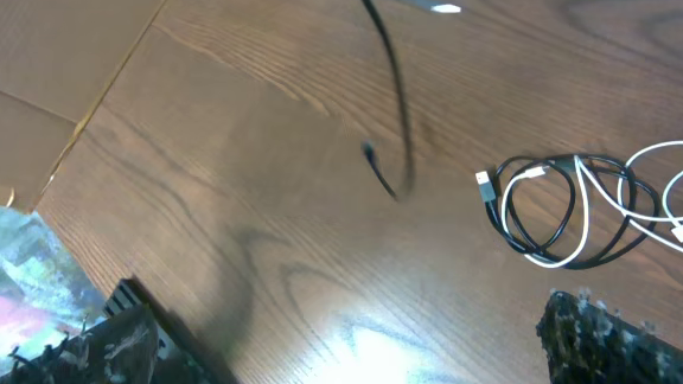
In terms of distance from the camera, does the point at (470, 170) exceed the point at (221, 30)? Answer yes or no.

No.

Estimate the extra distance from the camera to the point at (349, 180) compared with the point at (510, 267). [centimeters]

10.4

how much further is the point at (251, 272) than the point at (515, 346) from the cam
[centimeters]

14.7

Can you tell how far the point at (166, 186) is from the camera? [centimeters]

64.8

How far are the point at (515, 346) and the point at (510, 267) from each other? [centimeters]

8.0

how far away is the point at (221, 30) from the point at (349, 180)
[centimeters]

41.0

